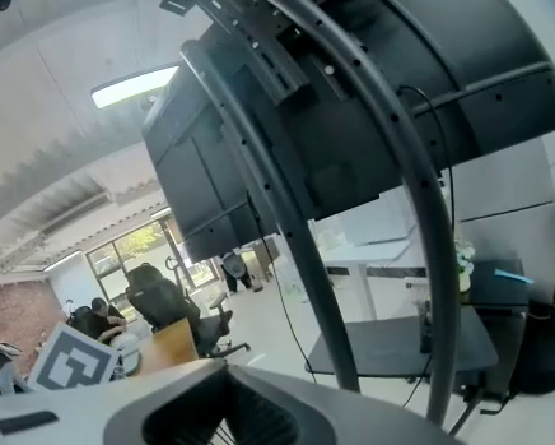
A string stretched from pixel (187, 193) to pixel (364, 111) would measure 22in.
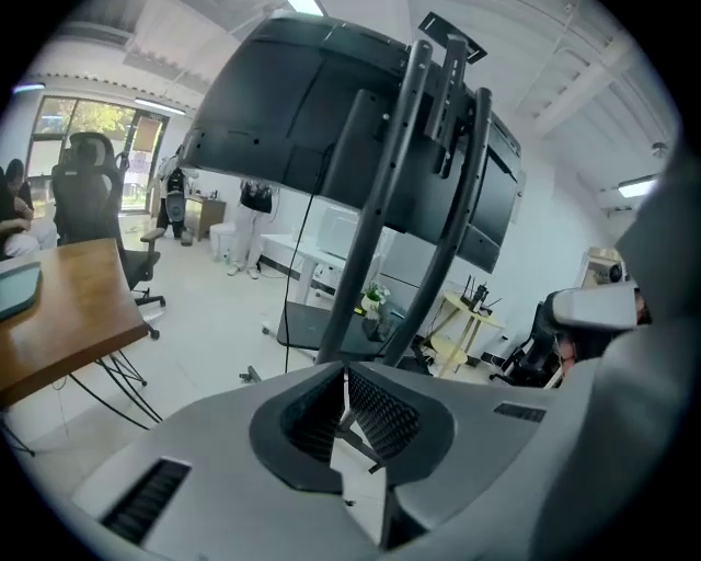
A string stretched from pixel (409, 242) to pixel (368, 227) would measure 41in.
